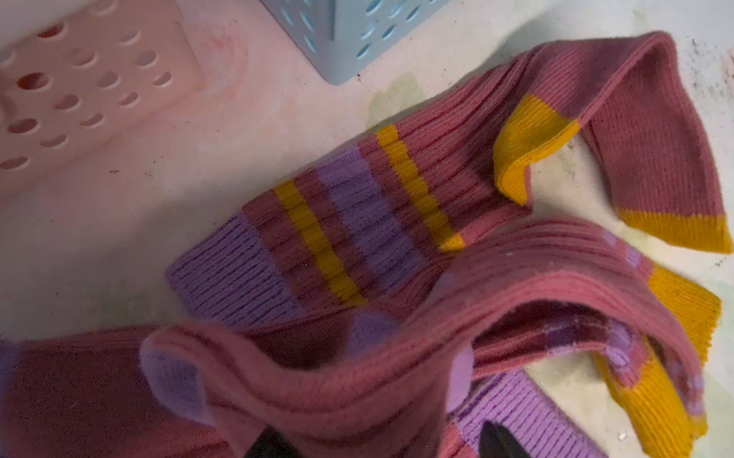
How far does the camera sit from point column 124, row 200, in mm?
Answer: 167 millimeters
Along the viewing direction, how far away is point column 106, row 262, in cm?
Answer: 16.4 centimeters
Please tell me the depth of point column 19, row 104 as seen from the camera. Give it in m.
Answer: 0.113 meters
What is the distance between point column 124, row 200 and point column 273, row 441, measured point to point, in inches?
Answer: 5.0 inches
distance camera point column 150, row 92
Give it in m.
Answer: 0.151 meters
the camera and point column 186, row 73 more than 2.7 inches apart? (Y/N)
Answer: Y
